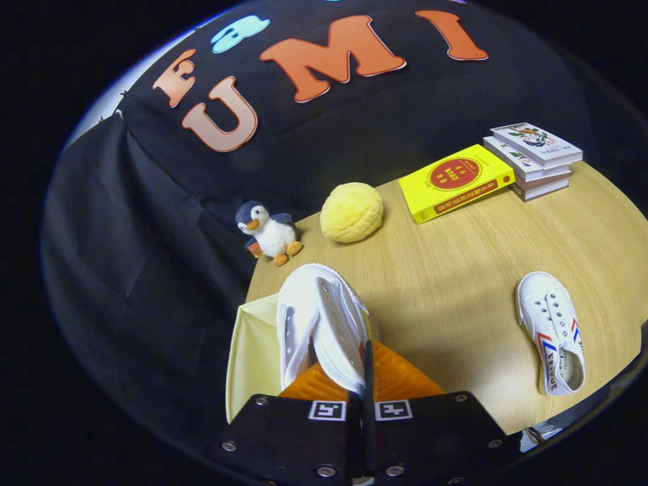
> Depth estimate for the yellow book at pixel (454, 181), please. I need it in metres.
About 0.420 m
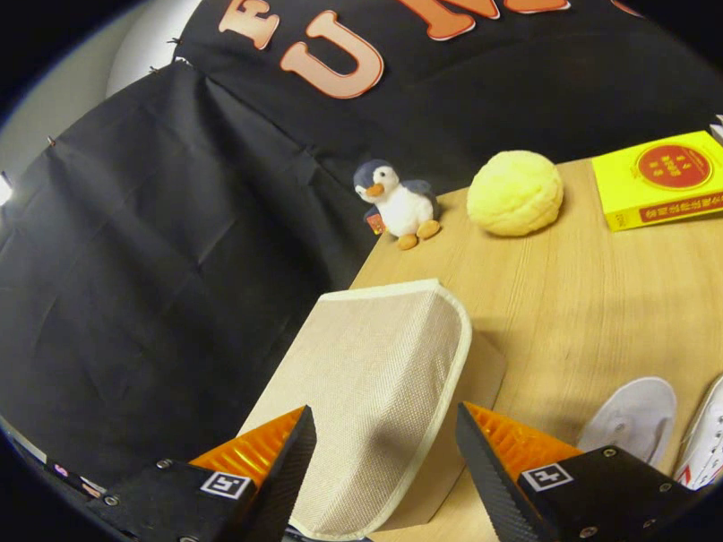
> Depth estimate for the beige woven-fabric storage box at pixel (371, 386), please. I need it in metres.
About 0.192 m
